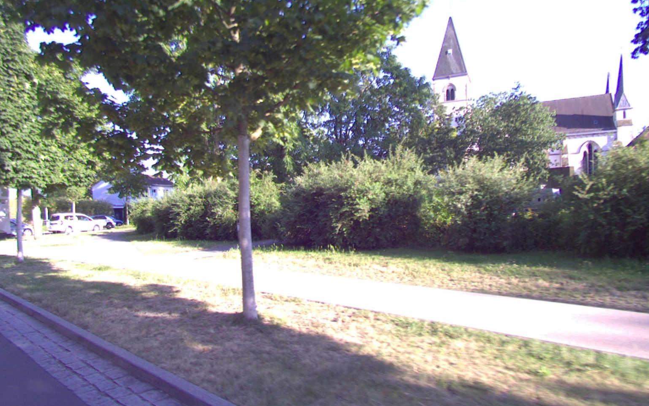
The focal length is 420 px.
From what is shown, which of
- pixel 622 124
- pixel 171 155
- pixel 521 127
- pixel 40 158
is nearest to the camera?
pixel 171 155

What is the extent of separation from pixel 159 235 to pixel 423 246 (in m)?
14.0

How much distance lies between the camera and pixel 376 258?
10329 millimetres

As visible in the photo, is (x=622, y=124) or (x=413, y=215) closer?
(x=413, y=215)

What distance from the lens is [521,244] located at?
9.57 meters

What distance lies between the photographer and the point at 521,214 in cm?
995

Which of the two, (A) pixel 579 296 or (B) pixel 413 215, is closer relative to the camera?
(A) pixel 579 296

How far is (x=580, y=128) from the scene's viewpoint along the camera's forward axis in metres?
74.2

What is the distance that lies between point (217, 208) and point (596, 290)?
13.5m

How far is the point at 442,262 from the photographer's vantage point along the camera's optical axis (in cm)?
920

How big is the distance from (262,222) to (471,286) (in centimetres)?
1044

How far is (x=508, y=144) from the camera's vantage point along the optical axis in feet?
132

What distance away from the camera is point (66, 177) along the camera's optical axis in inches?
803

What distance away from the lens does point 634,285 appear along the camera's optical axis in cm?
639

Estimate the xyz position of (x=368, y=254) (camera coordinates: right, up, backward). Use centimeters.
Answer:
(121, -136, -1152)

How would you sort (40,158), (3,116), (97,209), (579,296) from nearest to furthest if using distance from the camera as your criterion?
(579,296) → (3,116) → (40,158) → (97,209)

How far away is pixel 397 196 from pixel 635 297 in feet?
19.1

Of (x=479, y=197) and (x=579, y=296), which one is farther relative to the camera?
(x=479, y=197)

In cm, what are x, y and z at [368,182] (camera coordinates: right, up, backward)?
(116, 52, -1108)

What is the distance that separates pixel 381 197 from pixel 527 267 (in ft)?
13.3

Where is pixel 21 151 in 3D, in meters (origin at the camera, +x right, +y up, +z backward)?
(-8.74, 1.44, -12.06)

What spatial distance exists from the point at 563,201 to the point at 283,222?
8053mm

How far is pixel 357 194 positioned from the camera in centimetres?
1077
